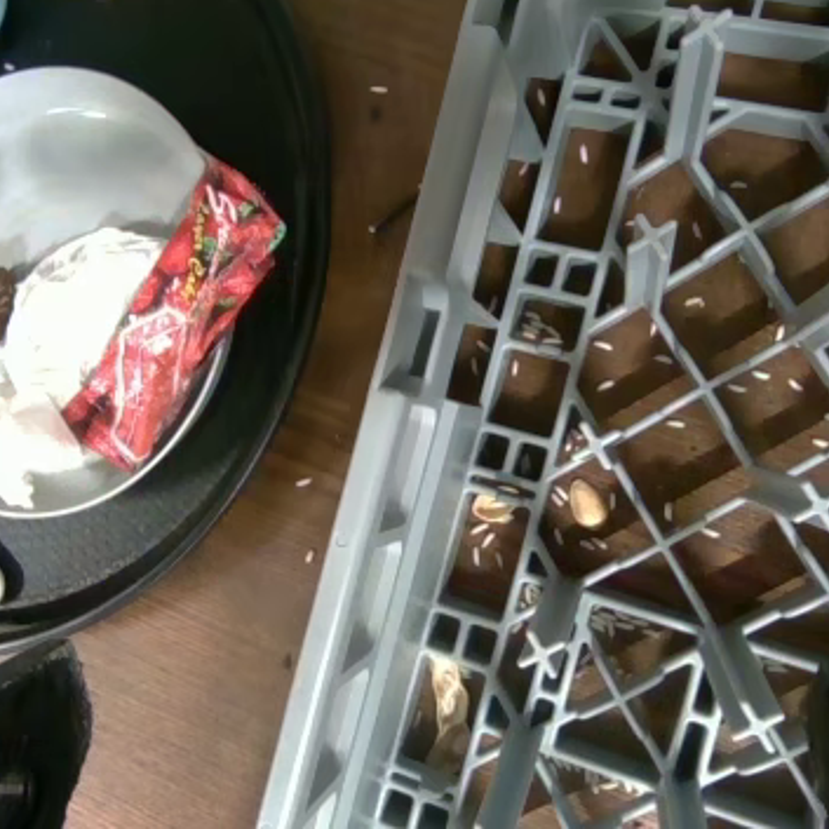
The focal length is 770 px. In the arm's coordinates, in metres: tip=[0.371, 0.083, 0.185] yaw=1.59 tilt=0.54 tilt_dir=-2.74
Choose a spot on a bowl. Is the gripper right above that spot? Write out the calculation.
Bowl: pixel (55, 158)
Going straight down, the gripper lands at: (555, 537)
Gap right in the image ≈ -0.217 m
Gap up in the image ≈ 0.159 m
Image right, in the arm's axes = (cos(yaw), sin(yaw)) = (cos(1.59), sin(1.59)) = (-0.019, 1.000)
Image up, in the arm's axes = (-sin(yaw), cos(yaw)) = (-1.000, -0.019)
Move = gap right × image right + gap up × image up = -0.217 × (-0.019, 1.000) + 0.159 × (-1.000, -0.019) = (-0.155, -0.220) m
New position = tip + move = (0.371, 0.083) + (-0.155, -0.220) = (0.216, -0.137) m
Length of the move = √((-0.155)² + (-0.220)²) = 0.269 m
Lined up (within 0.02 m)? 0.269 ≥ 0.02, so no
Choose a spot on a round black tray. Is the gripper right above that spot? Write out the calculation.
Round black tray: pixel (196, 41)
Going straight down, the gripper lands at: (555, 537)
Gap right in the image ≈ -0.149 m
Gap up in the image ≈ 0.205 m
Image right, in the arm's axes = (cos(yaw), sin(yaw)) = (cos(1.59), sin(1.59)) = (-0.019, 1.000)
Image up, in the arm's axes = (-sin(yaw), cos(yaw)) = (-1.000, -0.019)
Move = gap right × image right + gap up × image up = -0.149 × (-0.019, 1.000) + 0.205 × (-1.000, -0.019) = (-0.202, -0.153) m
New position = tip + move = (0.371, 0.083) + (-0.202, -0.153) = (0.169, -0.070) m
Length of the move = √((-0.202)² + (-0.153)²) = 0.253 m
Lined up (within 0.02 m)? 0.253 ≥ 0.02, so no
